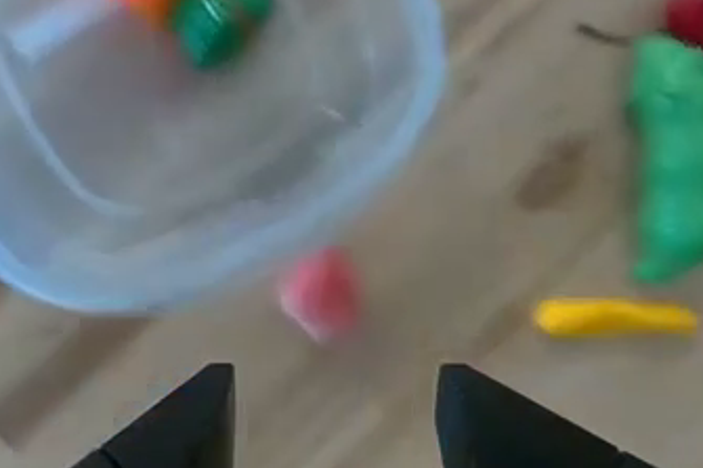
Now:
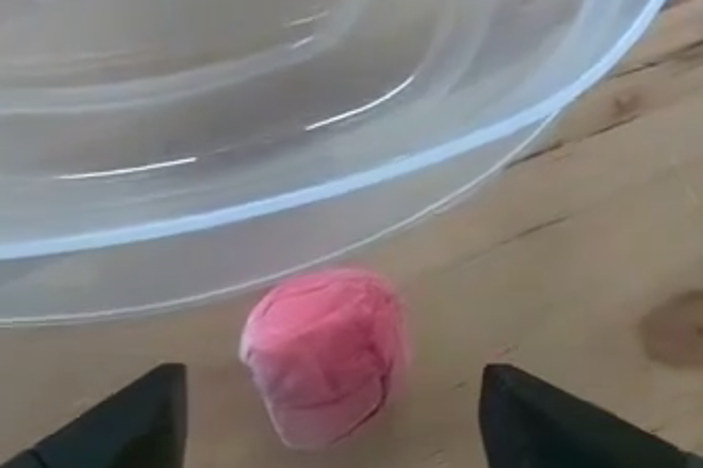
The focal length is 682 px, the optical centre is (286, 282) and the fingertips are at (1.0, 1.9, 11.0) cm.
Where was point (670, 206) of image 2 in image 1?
[512, 126]
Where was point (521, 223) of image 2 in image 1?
[435, 160]
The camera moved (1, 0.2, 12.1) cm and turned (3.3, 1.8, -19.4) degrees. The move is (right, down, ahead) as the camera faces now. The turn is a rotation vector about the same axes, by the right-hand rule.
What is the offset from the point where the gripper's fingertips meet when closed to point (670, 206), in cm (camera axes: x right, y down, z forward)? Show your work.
Same point in image 1: (512, 126)
Lens distortion: small
Corrected for the turn = (512, 126) rotated by (-3.3, -1.8, 19.4) degrees = (519, 246)
Parallax in x = 519 − 670 = -151 px
Pixels from centre = 519 − 286 = 233 px
Depth = (focal length × move right − pixels from centre × move ahead) ÷ parallax = (682 × 1 − 233 × 12.1) ÷ (-151) = (682 − 2819.3) ÷ (-151) = -2137.3 ÷ (-151) = 14.2 cm
Right of the camera = (x − centre x) × depth ÷ focal length = (670 − 286) × 14.2 ÷ 682 = 8.0 cm
Down from the camera = (y − centre y) × depth ÷ focal length = (206 − 282) × 14.2 ÷ 682 = -1.6 cm
Offset = (right, down, depth) − fingertips = (8.0, -1.6, 14.2) − (1.0, 1.9, 11.0) = (7.0, -3.5, 3.2) cm
Between the fingers? no
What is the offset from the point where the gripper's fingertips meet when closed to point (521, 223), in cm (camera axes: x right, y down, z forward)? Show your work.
Same point in image 1: (435, 160)
Lens distortion: small
Corrected for the turn = (435, 160) rotated by (-3.3, -1.8, 19.4) degrees = (437, 252)
Parallax in x = 437 − 521 = -84 px
Pixels from centre = 437 − 286 = 151 px
Depth = (focal length × move right − pixels from centre × move ahead) ÷ parallax = (682 × 1 − 151 × 12.1) ÷ (-84) = (682 − 1827.1) ÷ (-84) = -1145.1 ÷ (-84) = 13.6 cm
Right of the camera = (x − centre x) × depth ÷ focal length = (521 − 286) × 13.6 ÷ 682 = 4.7 cm
Down from the camera = (y − centre y) × depth ÷ focal length = (223 − 282) × 13.6 ÷ 682 = -1.2 cm
Offset = (right, down, depth) − fingertips = (4.7, -1.2, 13.6) − (1.0, 1.9, 11.0) = (3.7, -3.1, 2.6) cm
Between the fingers? no
